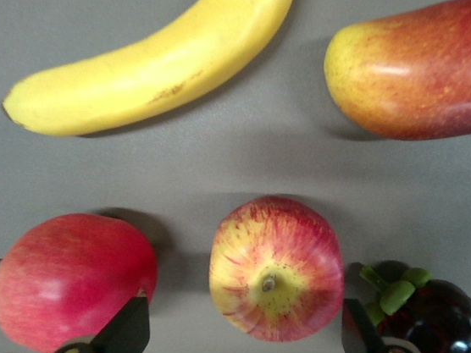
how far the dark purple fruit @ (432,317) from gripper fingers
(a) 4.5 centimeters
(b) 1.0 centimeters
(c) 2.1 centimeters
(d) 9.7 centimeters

d

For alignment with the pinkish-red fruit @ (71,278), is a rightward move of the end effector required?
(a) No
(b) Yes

a

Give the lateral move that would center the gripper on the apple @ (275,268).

right: 1.5 centimeters

